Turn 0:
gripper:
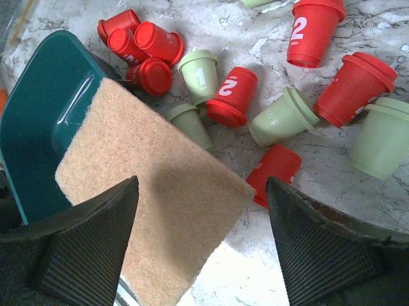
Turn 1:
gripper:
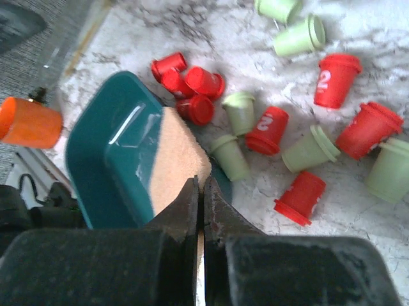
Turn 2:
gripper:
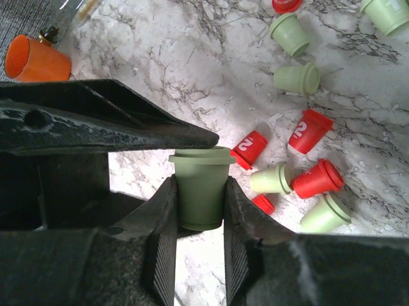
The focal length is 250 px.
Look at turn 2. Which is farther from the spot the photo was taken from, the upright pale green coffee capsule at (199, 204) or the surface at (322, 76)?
the surface at (322, 76)
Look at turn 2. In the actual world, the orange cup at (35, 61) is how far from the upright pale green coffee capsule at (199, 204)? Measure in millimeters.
485 millimetres
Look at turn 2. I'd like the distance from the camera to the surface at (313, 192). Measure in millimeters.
254 millimetres
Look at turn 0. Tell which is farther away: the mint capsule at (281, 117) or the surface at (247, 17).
the surface at (247, 17)
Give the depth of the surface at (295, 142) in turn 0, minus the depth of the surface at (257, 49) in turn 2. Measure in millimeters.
-133 millimetres
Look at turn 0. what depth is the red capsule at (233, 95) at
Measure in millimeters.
191 millimetres
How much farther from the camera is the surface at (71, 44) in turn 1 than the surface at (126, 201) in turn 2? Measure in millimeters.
359 millimetres
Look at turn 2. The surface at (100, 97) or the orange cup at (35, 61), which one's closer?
the surface at (100, 97)
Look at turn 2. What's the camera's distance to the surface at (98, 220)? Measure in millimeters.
147 millimetres
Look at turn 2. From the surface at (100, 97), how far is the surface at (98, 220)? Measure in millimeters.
71 millimetres
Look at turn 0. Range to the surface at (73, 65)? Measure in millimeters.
292 millimetres
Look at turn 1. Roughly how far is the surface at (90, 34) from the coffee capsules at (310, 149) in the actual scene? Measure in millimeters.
493 millimetres
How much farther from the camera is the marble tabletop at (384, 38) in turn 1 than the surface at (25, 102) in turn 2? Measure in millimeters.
114 millimetres
